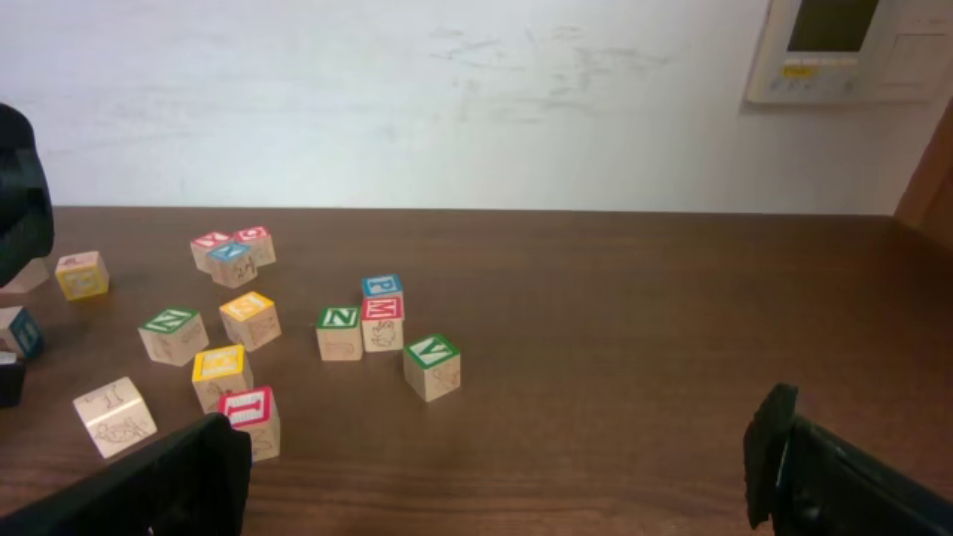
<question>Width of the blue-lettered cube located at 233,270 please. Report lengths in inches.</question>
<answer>1.6 in</answer>
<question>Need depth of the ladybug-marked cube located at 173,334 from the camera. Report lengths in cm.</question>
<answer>34.8 cm</answer>
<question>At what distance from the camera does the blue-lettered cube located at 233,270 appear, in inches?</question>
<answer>17.7 in</answer>
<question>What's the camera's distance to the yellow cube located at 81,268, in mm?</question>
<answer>429 mm</answer>
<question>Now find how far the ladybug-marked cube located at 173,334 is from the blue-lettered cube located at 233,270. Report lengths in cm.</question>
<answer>11.2 cm</answer>
